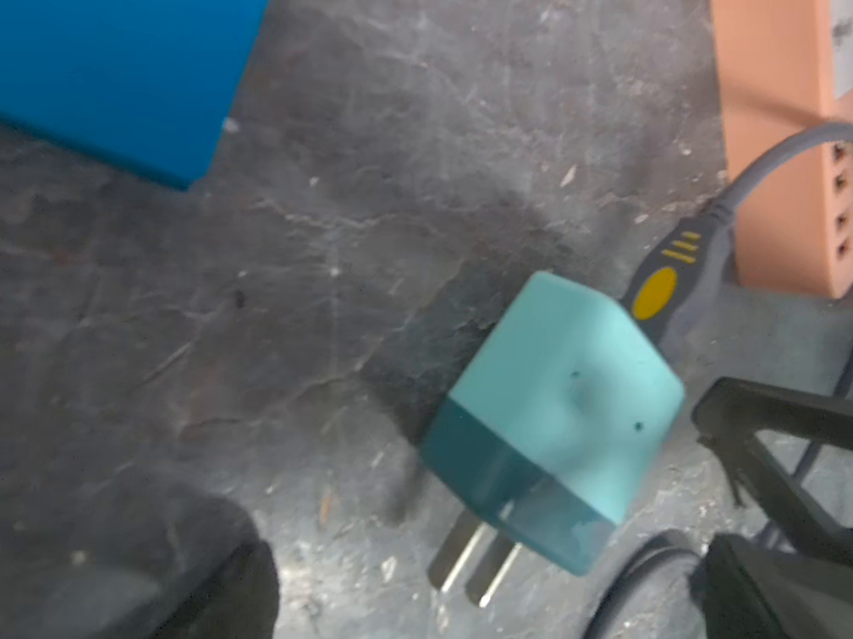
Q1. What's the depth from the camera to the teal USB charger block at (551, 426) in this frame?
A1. Approx. 10.3cm

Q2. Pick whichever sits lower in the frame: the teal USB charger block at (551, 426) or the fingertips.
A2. The fingertips

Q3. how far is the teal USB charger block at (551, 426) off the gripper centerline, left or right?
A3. 1.3cm to the right

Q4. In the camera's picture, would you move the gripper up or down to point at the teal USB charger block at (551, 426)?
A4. Up

